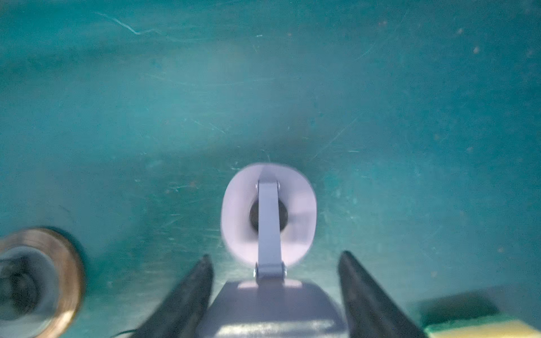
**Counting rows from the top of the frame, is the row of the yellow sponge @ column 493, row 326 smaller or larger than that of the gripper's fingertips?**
The row number is larger for the yellow sponge @ column 493, row 326.

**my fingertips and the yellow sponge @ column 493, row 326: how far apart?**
Measured at the fingertips, my distance to the yellow sponge @ column 493, row 326 is 18.3 centimeters.

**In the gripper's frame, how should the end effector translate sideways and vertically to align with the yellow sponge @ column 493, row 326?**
The alignment correction needed for the yellow sponge @ column 493, row 326 in the gripper frame is 16.3 centimeters to the right and 8.2 centimeters down.

